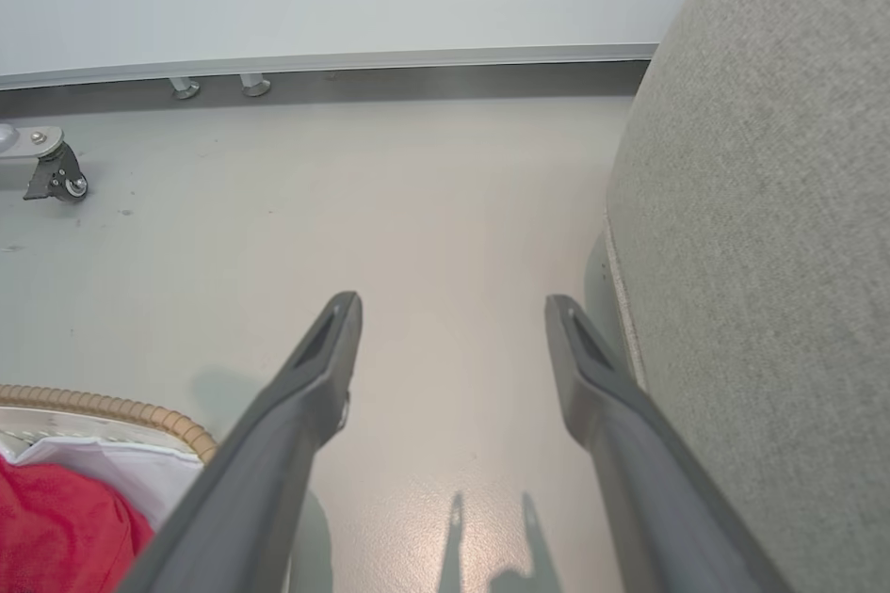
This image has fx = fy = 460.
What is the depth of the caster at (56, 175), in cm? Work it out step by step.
Actual span ≈ 5.8 cm
Edge pixels: (55, 197), (59, 146)
Span in the image = √((59 - 55)² + (197 - 146)²) = 51 px
Distance = focal length · actual span / span in the image = 460 · 5.8 / 51 = 52.3 cm
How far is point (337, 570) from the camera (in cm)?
31.9
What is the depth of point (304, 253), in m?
0.474
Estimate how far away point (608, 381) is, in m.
0.081
